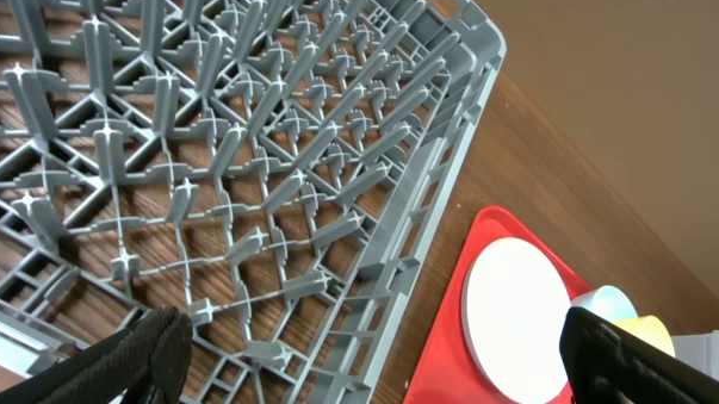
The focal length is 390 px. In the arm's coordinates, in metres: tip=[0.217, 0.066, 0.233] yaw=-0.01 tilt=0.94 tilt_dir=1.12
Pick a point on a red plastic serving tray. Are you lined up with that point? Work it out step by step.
Red plastic serving tray: pixel (448, 381)
Where the gripper would land if lowered straight down: (212, 333)
Error right in the image ≈ 0.234 m
Error up in the image ≈ -0.044 m
Image right, in the arm's axes = (cos(yaw), sin(yaw)) = (cos(-0.01), sin(-0.01)) = (1.000, -0.010)
Image up, in the arm's axes = (-sin(yaw), cos(yaw)) = (0.010, 1.000)
Move = error right · image right + error up · image up = 0.234 · (1.000, -0.010) + (-0.044) · (0.010, 1.000) = (0.234, -0.046) m
Goal = tip + move = (0.217, 0.066) + (0.234, -0.046) = (0.451, 0.020) m
Length of the move = √(0.234² + (-0.046)²) = 0.238 m
Lined up (within 0.02 m)? 0.238 ≥ 0.02, so no
